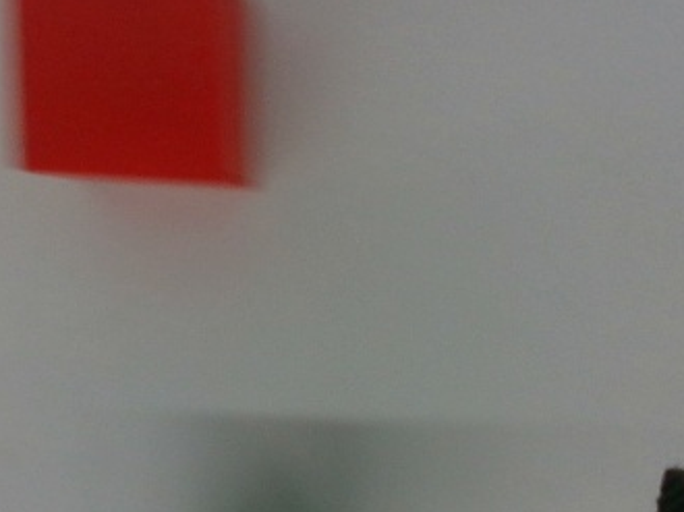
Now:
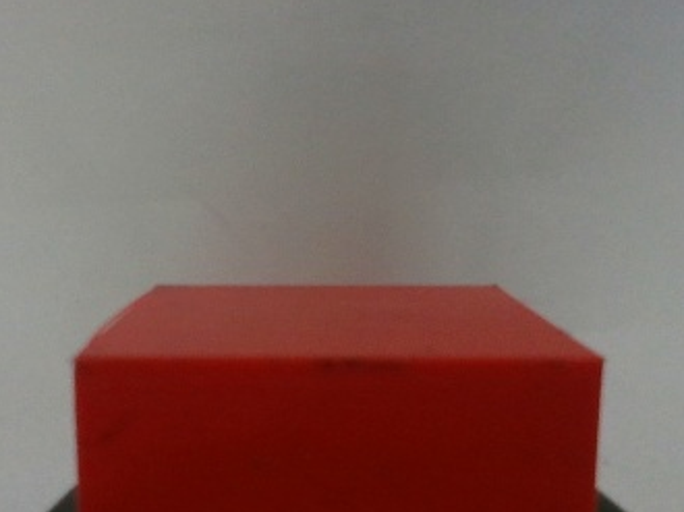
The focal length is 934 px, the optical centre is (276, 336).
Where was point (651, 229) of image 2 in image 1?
out of view
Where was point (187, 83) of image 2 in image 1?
out of view
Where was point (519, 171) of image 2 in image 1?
out of view
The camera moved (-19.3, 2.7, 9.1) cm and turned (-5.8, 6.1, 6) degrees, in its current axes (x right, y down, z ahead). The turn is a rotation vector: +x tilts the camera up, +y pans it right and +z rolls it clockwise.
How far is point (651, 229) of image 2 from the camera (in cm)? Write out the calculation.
Same point in image 1: out of view, so can't triangulate
Depth ≈ 16.9 cm
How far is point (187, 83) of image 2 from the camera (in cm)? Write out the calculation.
Same point in image 1: out of view, so can't triangulate
Depth ≈ 15.8 cm
